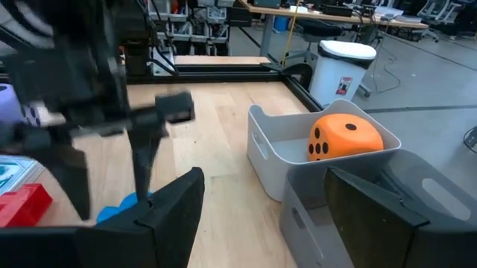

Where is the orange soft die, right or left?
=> right
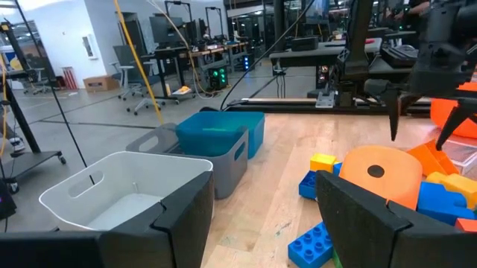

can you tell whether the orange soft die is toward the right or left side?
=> right
